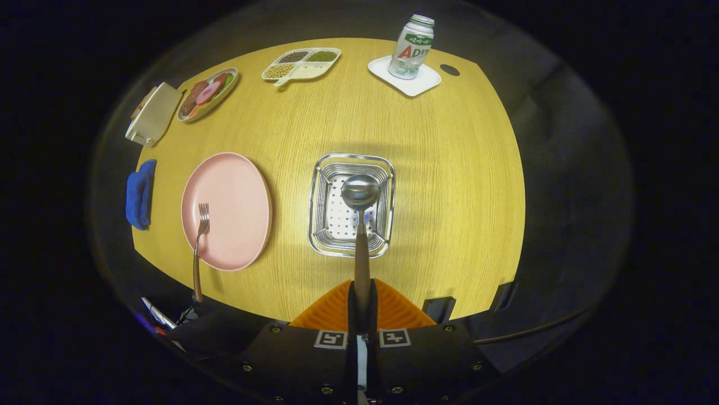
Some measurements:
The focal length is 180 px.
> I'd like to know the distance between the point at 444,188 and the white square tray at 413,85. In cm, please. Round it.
About 24 cm, straight-line.
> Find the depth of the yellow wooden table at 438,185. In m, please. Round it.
Around 0.26 m.
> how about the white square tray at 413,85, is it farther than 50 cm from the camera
no
